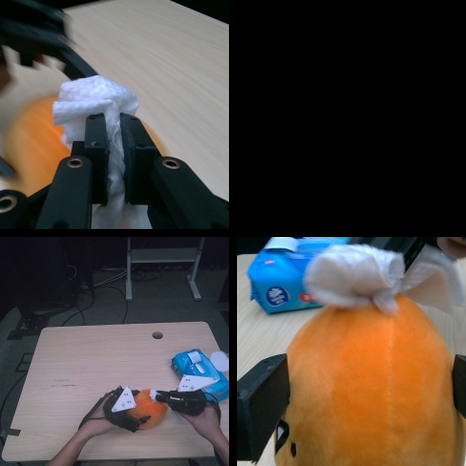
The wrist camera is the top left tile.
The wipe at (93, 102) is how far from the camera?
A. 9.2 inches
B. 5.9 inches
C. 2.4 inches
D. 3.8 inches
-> D. 3.8 inches
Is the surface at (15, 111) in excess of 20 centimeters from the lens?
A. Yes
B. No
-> A. Yes
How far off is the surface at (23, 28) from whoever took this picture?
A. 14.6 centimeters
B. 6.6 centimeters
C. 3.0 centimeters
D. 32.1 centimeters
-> A. 14.6 centimeters
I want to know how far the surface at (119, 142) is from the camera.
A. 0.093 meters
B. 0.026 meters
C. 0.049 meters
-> A. 0.093 meters
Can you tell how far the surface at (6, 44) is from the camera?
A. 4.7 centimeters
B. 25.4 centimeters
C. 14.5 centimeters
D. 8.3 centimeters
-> C. 14.5 centimeters
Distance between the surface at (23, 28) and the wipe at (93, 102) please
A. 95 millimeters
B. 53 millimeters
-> A. 95 millimeters
